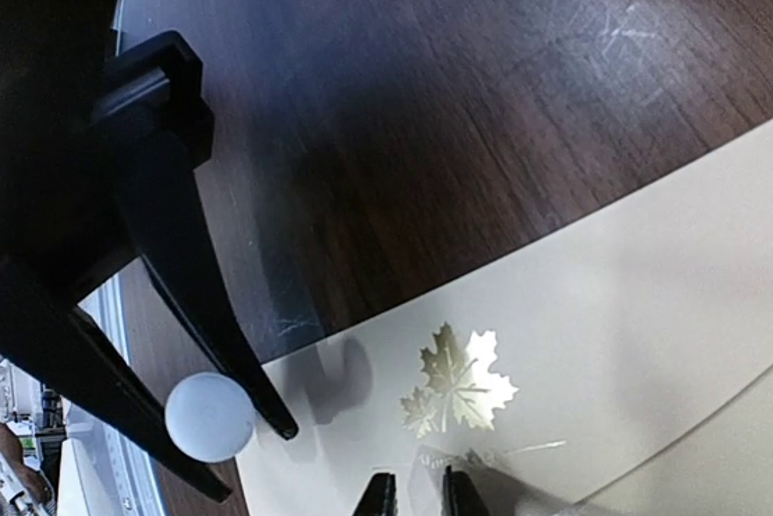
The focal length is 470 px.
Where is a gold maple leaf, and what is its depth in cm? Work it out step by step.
Location: (458, 387)
Edge pixels: (450, 326), (462, 423)
Apparent size = √((462 − 450)² + (423 − 326)²) = 98 px
Physical size ≈ 2.1 cm
Depth = focal length × physical size ÷ apparent size = 470 × 2.1 ÷ 98 = 10.1 cm
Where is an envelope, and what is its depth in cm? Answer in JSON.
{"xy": [656, 328], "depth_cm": 7.1}
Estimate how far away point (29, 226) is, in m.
0.078
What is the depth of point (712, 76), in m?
0.066
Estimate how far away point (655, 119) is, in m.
0.074
